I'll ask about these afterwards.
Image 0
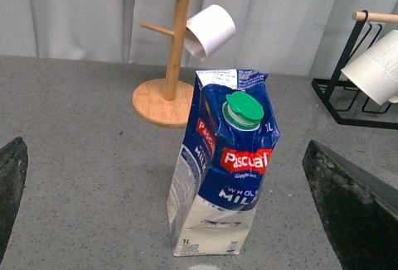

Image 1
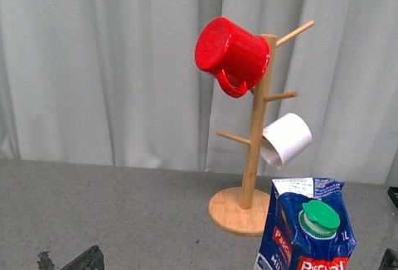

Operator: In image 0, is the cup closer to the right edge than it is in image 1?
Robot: no
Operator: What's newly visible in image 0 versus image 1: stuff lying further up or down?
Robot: down
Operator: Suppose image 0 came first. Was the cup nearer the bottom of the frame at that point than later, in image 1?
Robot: no
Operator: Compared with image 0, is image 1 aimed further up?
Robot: yes
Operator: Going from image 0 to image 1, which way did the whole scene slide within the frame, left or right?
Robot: right
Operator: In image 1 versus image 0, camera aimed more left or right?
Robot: left
